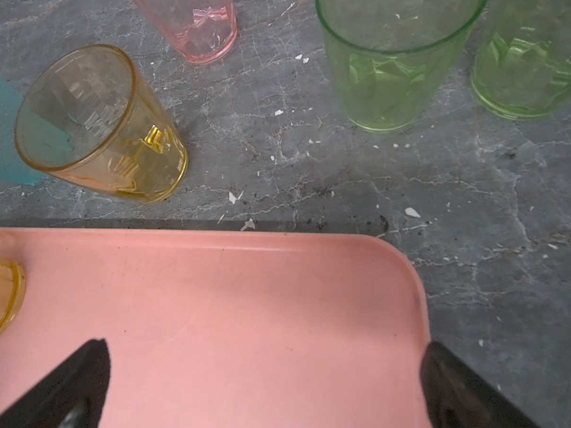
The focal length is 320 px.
Tell me the distance from the viewpoint to the salmon-pink tray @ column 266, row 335. (Unit: meters)
Answer: 0.20 metres
Check whether the end effector's approach axis comes within 0.04 metres of the salmon-pink tray.
Answer: no
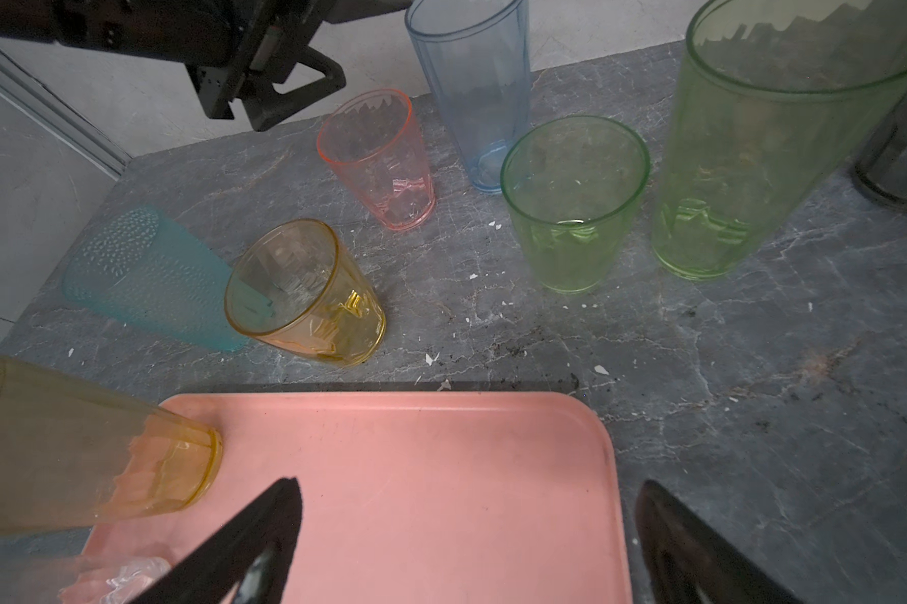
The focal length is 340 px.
Tell me the distance from the viewpoint to the salmon-pink tray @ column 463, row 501. (Unit: meters)
Answer: 0.22 metres
Check whether the end effector's approach axis comes within 0.047 metres of the salmon-pink tray.
Answer: no
